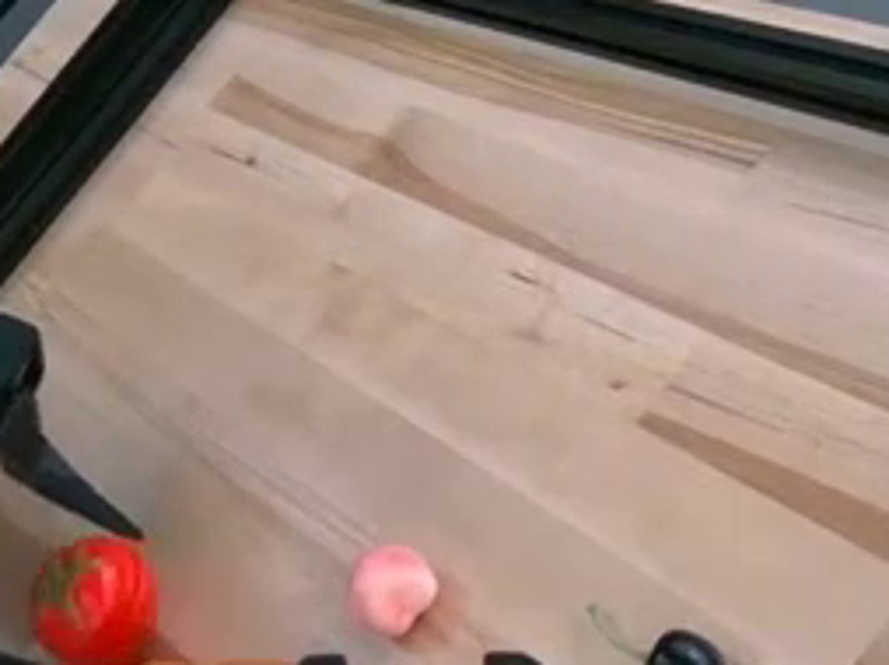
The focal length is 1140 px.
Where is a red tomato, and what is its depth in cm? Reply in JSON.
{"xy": [92, 586], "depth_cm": 46.7}
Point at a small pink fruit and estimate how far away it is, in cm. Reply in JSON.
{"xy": [393, 579], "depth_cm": 41.8}
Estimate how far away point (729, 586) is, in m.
0.372
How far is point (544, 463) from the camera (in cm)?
43.0
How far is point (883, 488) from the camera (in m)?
0.360
